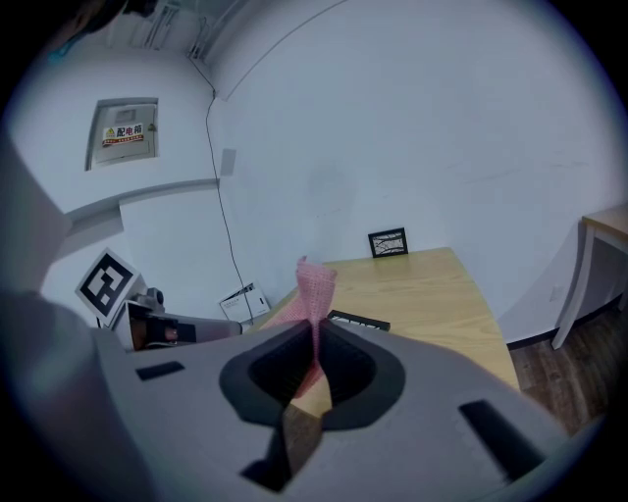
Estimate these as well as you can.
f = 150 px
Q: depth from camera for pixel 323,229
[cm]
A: Around 71.6 cm.
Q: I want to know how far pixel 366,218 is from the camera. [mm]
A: Estimated at 589 mm.
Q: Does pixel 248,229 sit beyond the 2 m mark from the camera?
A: No
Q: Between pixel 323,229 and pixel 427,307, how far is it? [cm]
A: Somewhere around 54.1 cm.
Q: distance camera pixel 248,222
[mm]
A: Pixel 248,222 sits about 1010 mm away.
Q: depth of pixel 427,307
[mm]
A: About 267 mm.
